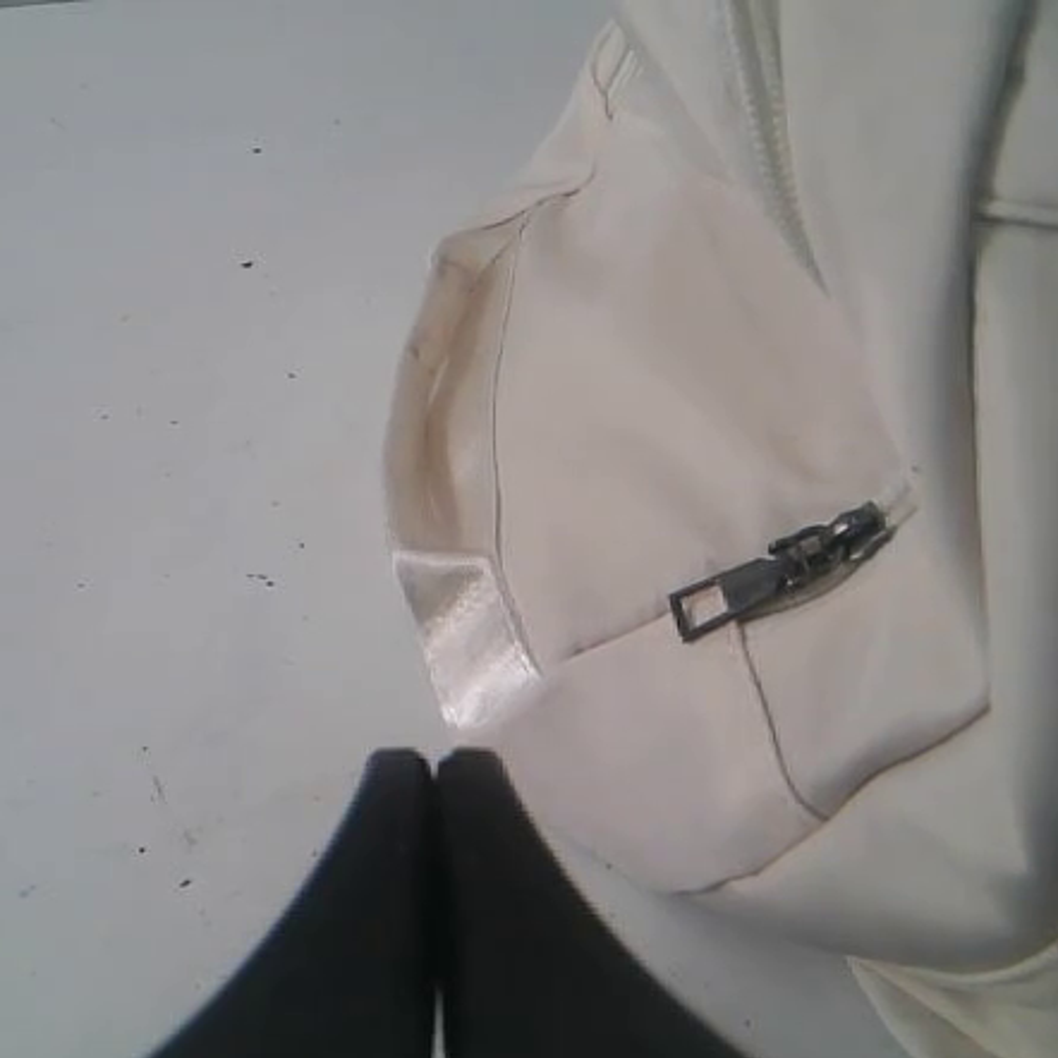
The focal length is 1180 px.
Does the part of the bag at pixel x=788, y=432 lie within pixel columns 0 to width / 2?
no

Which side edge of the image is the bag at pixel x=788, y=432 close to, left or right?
right

